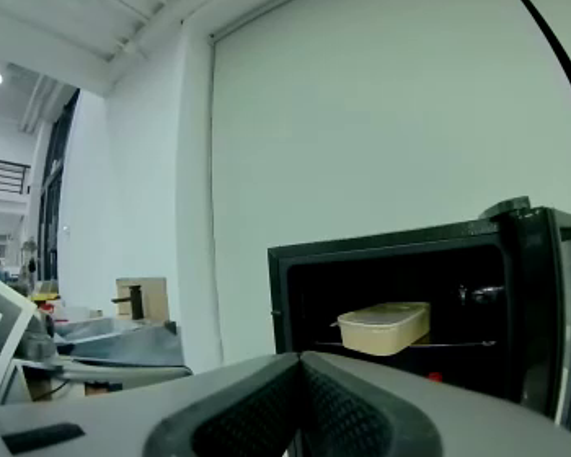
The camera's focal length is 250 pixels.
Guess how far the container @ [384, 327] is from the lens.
Approximately 13 inches.
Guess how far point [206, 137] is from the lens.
Approximately 55 inches.
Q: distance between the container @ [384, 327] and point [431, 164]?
Approximately 29 inches.
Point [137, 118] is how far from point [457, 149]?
Approximately 75 inches.
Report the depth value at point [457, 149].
Approximately 30 inches.
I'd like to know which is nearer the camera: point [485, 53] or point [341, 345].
Point [341, 345].
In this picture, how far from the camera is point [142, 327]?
Approximately 36 inches.
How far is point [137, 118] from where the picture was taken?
Approximately 60 inches.
